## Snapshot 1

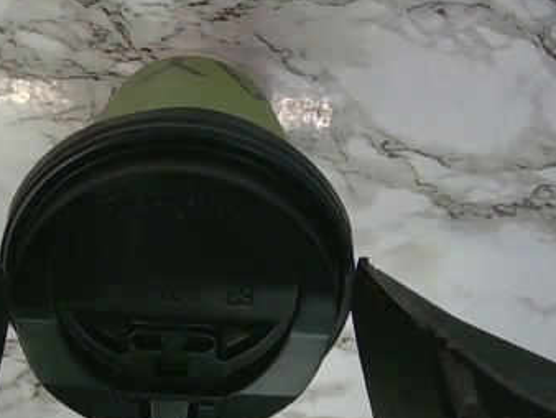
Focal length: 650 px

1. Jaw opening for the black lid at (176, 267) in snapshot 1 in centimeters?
8.6 cm
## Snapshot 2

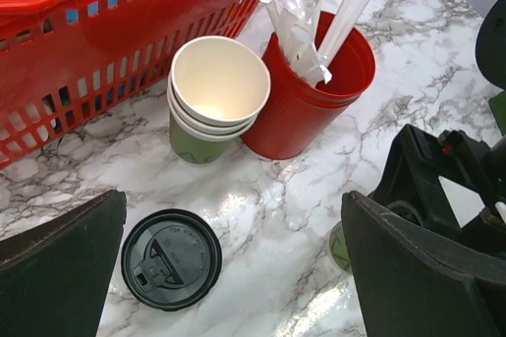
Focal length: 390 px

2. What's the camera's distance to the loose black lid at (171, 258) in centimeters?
36.6 cm
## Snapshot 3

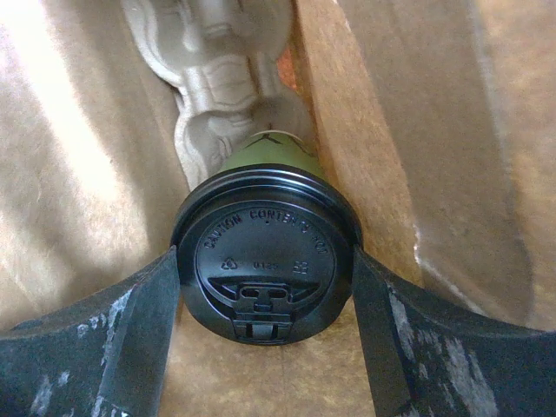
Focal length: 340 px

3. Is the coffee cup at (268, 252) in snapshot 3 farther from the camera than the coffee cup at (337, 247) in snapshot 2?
no
